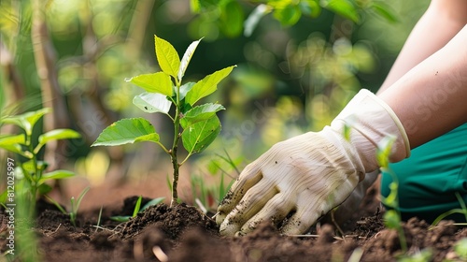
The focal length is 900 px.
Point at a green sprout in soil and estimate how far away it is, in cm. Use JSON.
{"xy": [166, 97], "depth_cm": 90.5}
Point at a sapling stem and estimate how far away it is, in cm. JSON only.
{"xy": [176, 148], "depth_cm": 90.9}
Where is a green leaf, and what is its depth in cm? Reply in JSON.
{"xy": [127, 133], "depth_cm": 89.2}
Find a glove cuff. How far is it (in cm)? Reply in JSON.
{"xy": [372, 128], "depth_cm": 93.1}
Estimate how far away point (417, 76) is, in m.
0.926
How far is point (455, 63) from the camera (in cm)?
91.5
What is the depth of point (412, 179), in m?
1.145
